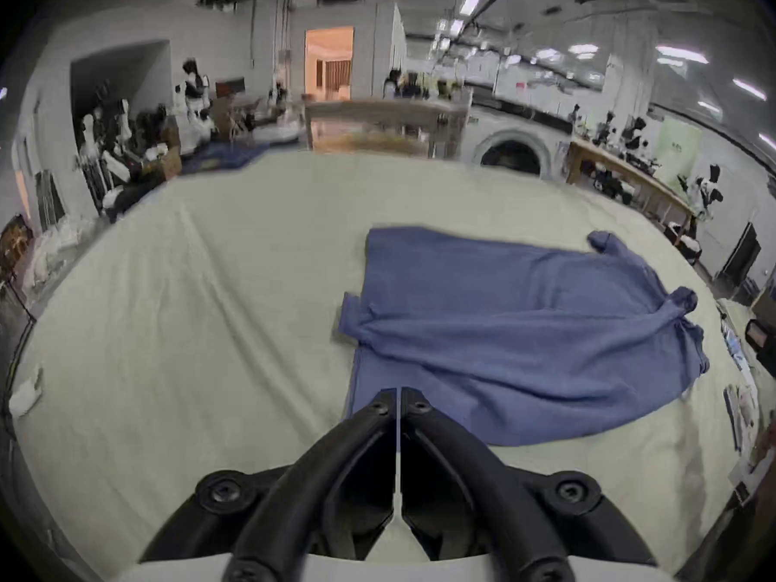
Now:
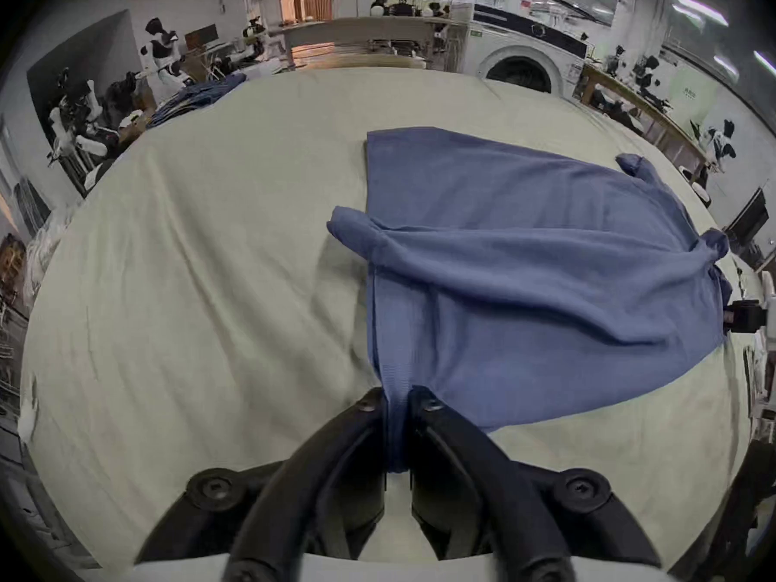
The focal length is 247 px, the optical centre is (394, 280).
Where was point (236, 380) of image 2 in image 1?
[258, 407]
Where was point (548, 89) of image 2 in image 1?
[537, 168]
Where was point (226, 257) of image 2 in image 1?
[256, 317]
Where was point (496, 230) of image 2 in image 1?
[462, 314]
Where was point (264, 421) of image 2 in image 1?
[277, 437]
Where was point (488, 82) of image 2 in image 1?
[479, 174]
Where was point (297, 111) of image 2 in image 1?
[314, 196]
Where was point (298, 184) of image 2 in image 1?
[314, 267]
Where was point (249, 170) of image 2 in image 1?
[274, 247]
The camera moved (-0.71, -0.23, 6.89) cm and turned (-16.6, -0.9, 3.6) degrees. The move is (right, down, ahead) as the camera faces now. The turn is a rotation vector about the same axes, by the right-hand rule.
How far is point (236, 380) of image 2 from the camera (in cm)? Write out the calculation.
In image 1: (258, 407)
Lens distortion: too large to triangulate
Estimated depth ≈ 12.3 cm
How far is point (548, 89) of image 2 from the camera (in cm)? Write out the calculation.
In image 1: (537, 168)
Lens distortion: too large to triangulate
Estimated depth ≈ 80.6 cm
